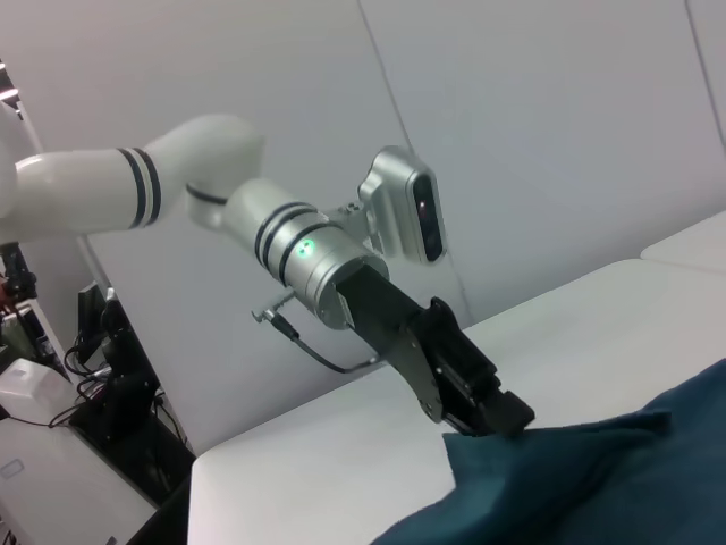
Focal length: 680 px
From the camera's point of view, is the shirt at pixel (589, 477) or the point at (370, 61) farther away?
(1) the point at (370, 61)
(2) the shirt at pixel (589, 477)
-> 1
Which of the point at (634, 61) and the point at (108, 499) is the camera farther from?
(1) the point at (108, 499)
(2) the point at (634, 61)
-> 1
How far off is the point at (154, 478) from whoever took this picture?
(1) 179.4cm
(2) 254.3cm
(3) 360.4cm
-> 1
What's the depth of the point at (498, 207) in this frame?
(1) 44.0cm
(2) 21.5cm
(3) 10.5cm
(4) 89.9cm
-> 4
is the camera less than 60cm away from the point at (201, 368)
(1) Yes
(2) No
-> 2
